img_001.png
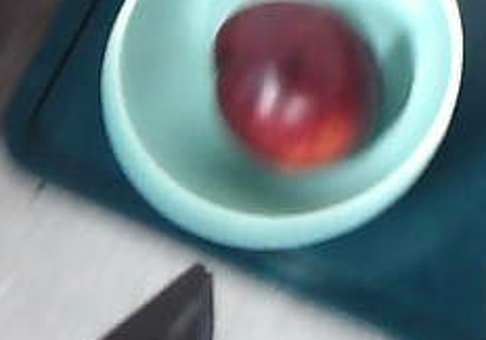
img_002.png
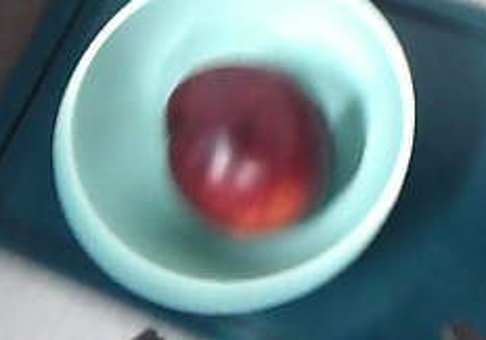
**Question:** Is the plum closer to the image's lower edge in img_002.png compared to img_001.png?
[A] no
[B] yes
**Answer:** B

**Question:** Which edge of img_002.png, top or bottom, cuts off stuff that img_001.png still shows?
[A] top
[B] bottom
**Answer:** B

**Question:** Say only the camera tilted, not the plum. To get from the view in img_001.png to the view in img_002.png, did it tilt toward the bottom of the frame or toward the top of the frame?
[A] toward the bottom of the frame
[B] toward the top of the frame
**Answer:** B

